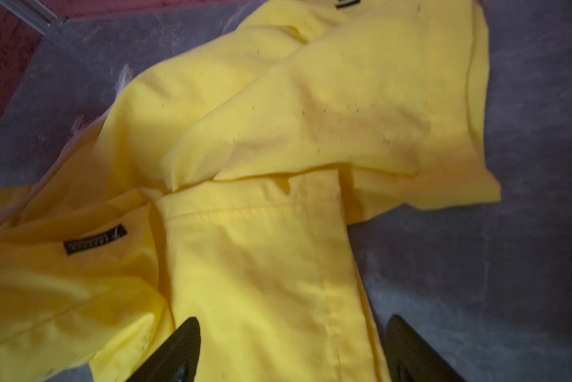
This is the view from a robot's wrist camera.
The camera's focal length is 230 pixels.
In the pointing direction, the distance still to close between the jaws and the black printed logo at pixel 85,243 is 3 inches.
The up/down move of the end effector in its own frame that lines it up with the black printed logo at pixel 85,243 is 1 inch down.
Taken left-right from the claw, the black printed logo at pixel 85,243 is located 6 inches left.
